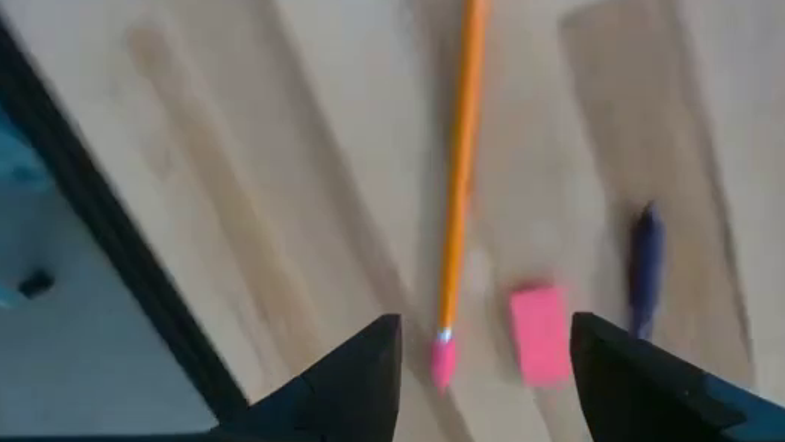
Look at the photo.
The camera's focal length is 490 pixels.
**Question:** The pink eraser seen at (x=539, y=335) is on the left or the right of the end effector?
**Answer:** Right.

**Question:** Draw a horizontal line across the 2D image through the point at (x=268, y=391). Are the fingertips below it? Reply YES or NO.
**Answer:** NO.

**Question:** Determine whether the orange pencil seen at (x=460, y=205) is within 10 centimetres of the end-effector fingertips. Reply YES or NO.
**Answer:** YES.

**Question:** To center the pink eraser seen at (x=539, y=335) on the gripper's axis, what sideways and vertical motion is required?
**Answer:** Right 2.8 centimetres, down 5.0 centimetres.

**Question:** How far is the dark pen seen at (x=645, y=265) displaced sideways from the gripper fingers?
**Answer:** Right 6.8 centimetres.

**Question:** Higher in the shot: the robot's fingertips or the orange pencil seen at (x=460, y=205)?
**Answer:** The orange pencil seen at (x=460, y=205).

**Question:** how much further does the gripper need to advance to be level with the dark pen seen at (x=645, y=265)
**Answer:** About 8.2 centimetres.

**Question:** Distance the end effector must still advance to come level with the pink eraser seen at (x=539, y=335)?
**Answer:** About 8.3 centimetres.

